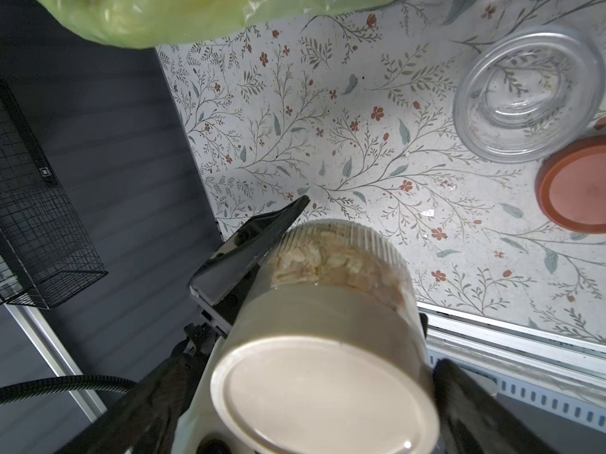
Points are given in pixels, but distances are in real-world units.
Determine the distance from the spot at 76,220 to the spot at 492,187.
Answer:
roughly 0.67 m
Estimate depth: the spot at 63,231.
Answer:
roughly 0.49 m
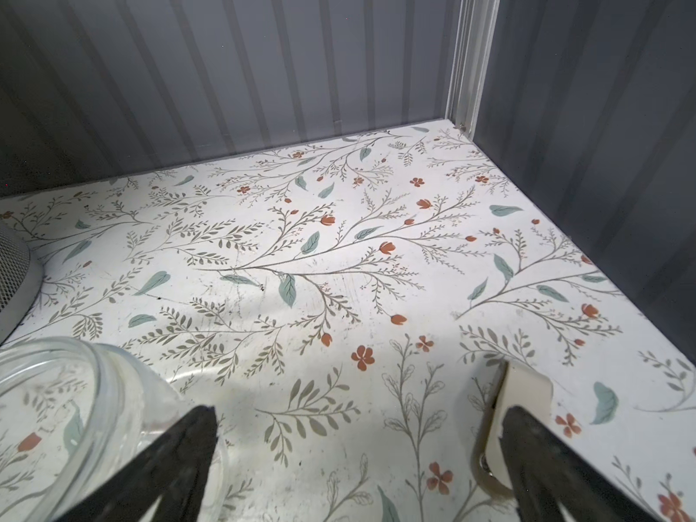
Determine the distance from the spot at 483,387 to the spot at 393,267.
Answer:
roughly 0.11 m
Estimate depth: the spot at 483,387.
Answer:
roughly 0.19 m
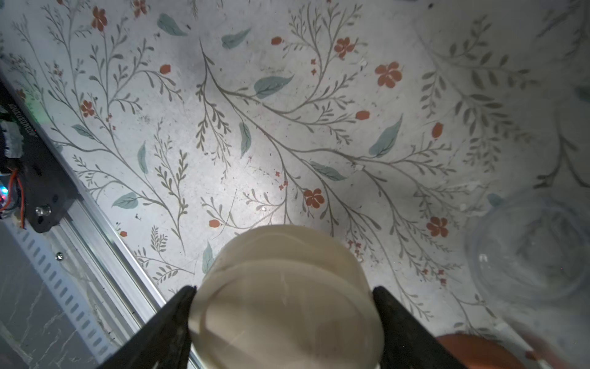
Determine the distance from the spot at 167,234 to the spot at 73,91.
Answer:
roughly 0.17 m
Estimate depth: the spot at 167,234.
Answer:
roughly 0.20 m
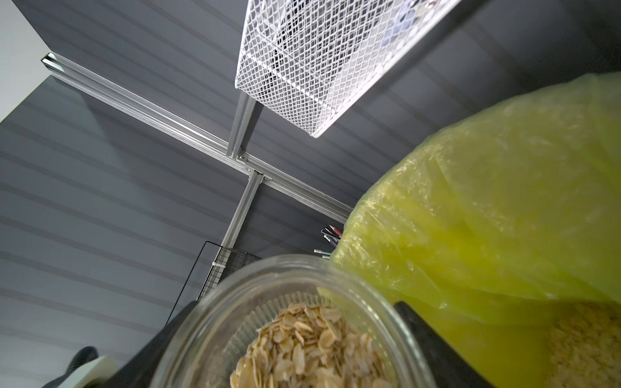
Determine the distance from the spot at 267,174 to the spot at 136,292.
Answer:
roughly 0.42 m
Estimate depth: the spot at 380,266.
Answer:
roughly 0.21 m
